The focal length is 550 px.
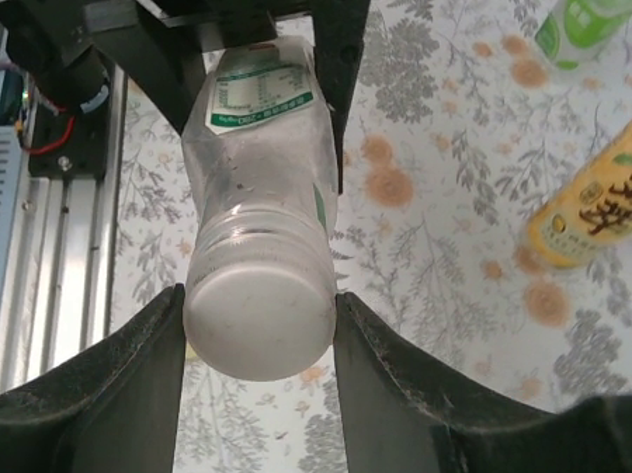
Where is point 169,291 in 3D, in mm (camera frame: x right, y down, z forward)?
(-37, 14, 138)

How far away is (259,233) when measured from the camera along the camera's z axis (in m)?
0.14

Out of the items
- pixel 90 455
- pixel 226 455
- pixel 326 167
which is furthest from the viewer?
pixel 226 455

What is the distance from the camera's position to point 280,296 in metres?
0.13

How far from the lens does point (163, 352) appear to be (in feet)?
0.36

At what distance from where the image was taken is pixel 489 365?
0.47 m

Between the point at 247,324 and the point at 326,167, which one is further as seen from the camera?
the point at 326,167

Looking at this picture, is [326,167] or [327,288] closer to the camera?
[327,288]

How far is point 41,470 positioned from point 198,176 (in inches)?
5.78

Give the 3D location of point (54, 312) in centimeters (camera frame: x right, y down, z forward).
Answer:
(-22.0, 6.4, 44.7)

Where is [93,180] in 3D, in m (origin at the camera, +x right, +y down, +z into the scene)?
(-0.209, -0.053, 0.502)

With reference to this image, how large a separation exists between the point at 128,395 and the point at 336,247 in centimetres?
42.2

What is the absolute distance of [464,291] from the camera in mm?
500

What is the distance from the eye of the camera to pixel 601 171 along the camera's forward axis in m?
0.41

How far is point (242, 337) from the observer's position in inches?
5.49

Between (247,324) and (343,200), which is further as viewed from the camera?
(343,200)

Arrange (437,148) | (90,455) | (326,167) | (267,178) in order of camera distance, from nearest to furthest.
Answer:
(90,455) < (267,178) < (326,167) < (437,148)

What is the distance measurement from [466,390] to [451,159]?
49.7 cm

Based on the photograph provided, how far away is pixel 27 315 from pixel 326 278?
39.1 centimetres

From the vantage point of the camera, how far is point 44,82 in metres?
0.47

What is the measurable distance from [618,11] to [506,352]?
33.0 centimetres

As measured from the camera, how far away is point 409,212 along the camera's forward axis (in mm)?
527

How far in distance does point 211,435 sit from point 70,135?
30.4 centimetres
